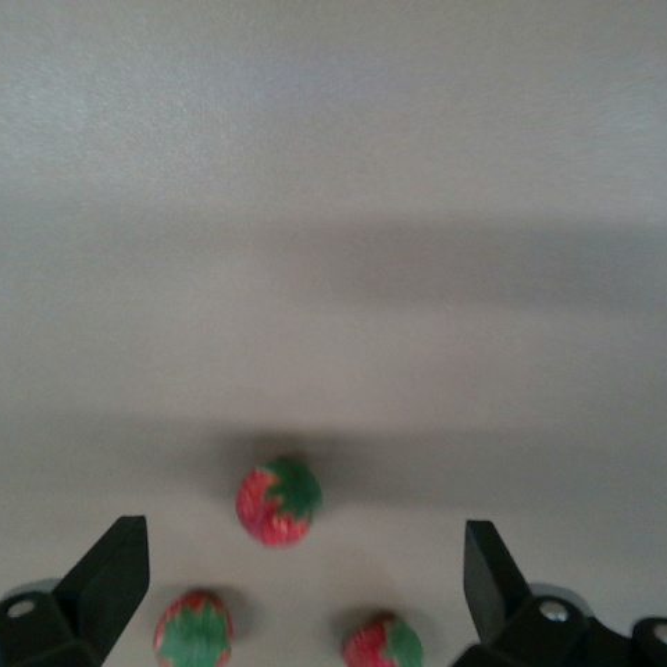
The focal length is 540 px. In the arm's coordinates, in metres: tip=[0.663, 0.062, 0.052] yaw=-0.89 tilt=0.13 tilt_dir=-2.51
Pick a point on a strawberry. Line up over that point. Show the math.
Strawberry: at (280, 493)
Going straight down, the gripper lands at: (318, 454)
Gap right in the image ≈ -0.014 m
Gap up in the image ≈ -0.006 m
Image right, in the arm's axes = (cos(yaw), sin(yaw)) = (cos(-0.89), sin(-0.89)) = (0.629, -0.777)
Image up, in the arm's axes = (-sin(yaw), cos(yaw)) = (0.777, 0.629)
Move = gap right · image right + gap up · image up = -0.014 · (0.629, -0.777) + (-0.006) · (0.777, 0.629) = (-0.013, 0.007) m
Target = tip + move = (0.663, 0.062) + (-0.013, 0.007) = (0.650, 0.069) m
Distance to move = √((-0.013)² + 0.007²) = 0.015 m
Lined up before moving (within 0.02 m)? 0.015 < 0.02, so yes
